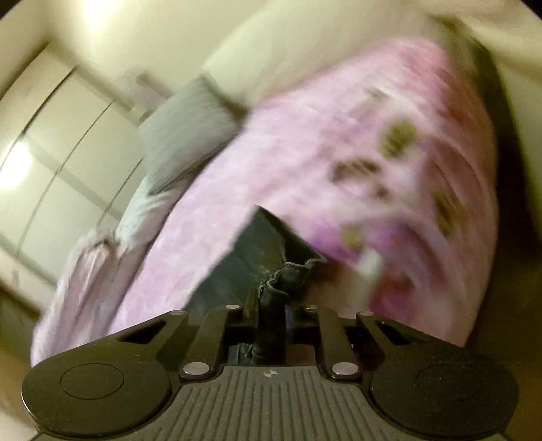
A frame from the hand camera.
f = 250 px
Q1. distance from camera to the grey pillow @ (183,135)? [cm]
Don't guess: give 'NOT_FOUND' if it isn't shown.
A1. 81.4

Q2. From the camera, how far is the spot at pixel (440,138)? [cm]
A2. 23.3

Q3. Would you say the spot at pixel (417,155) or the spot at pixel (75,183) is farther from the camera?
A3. spot at pixel (75,183)

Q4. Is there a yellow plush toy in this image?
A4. nope

